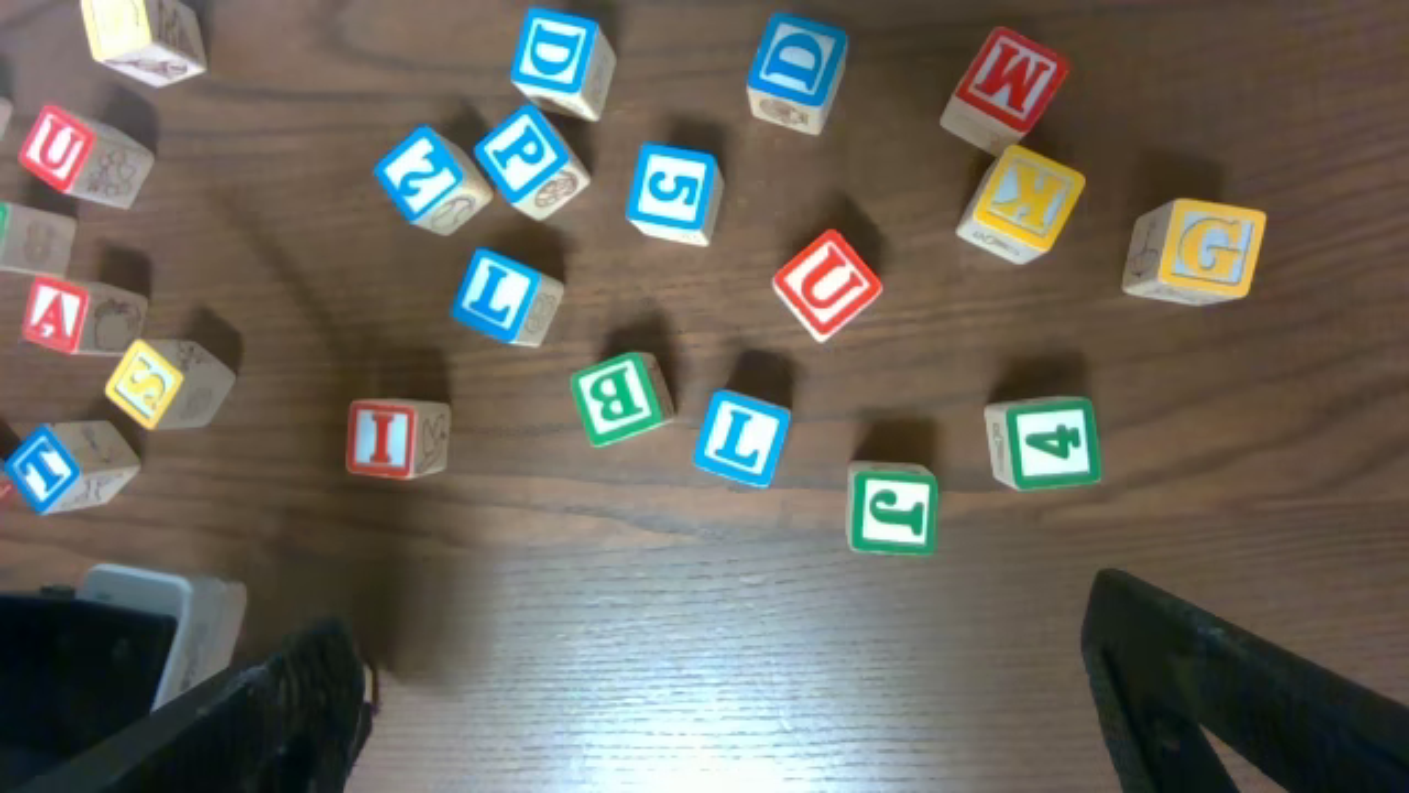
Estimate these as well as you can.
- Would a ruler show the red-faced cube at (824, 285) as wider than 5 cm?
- no
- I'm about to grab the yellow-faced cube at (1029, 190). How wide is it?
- 3.2 cm
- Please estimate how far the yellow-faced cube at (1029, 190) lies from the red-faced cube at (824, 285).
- 8.0 cm
